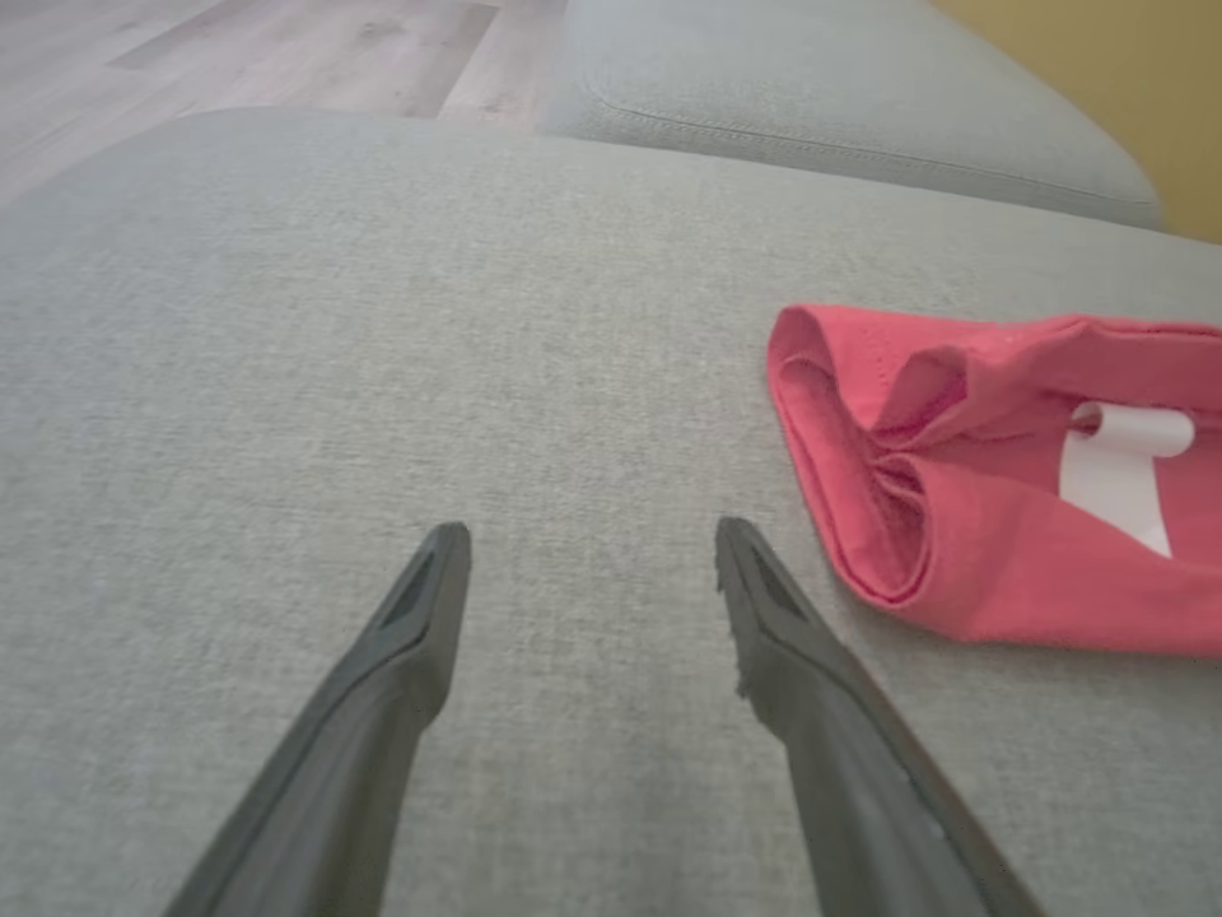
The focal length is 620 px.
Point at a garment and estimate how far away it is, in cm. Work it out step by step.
Pixel: (926, 403)
Opposite edges: (1076, 648), (1099, 319)
Size in pixels = √((1099 − 1076)² + (648 − 319)²) = 330 px
Actual size ≈ 7.7 cm
Depth = focal length × actual size / size in pixels = 620 × 7.7 / 330 = 14.5 cm
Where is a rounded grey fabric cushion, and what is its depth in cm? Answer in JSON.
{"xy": [320, 333], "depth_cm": 18.8}
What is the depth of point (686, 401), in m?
0.181
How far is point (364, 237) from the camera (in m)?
0.228
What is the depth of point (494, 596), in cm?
13.8
